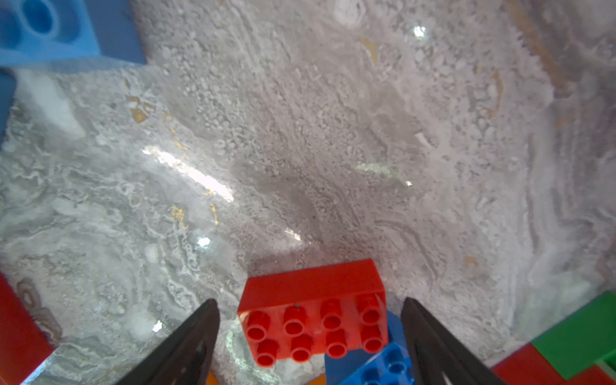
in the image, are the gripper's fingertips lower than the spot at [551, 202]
Yes.
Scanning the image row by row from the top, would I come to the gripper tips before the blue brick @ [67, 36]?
No.
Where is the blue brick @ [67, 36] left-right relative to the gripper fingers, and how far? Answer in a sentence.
The sideways correction needed to align the end effector with the blue brick @ [67, 36] is 0.064 m to the left.
